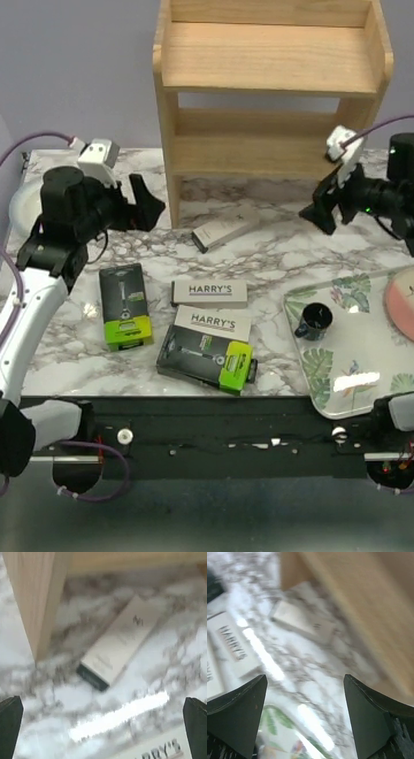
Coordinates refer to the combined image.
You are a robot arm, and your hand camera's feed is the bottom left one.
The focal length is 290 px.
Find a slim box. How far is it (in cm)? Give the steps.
Location: (120, 641)
Edges: (106, 630), (135, 654)
Apparent span = sqrt((135 - 106)^2 + (654 - 630)^2) = 38 px
Actual span: about 5.8 cm
Depth = focal length * actual span / apparent span = 290 * 5.8 / 38 = 44.3 cm
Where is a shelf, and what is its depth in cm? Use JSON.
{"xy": [35, 561], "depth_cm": 29.1}
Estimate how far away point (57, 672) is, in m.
0.436
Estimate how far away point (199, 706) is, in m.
0.128
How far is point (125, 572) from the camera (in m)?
0.550
